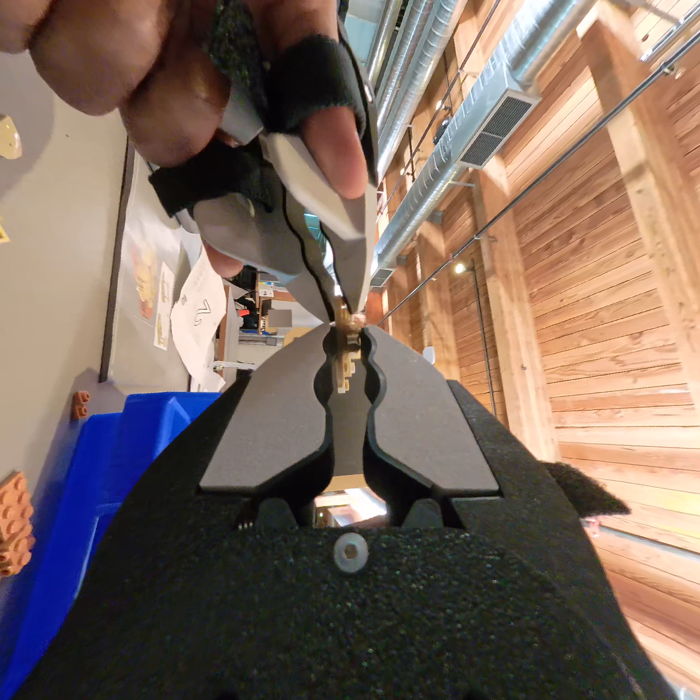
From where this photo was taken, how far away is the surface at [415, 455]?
3 inches
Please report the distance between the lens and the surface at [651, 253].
67 inches
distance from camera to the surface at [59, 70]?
3 inches
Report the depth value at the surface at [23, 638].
5 inches
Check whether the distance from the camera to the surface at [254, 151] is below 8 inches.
Yes
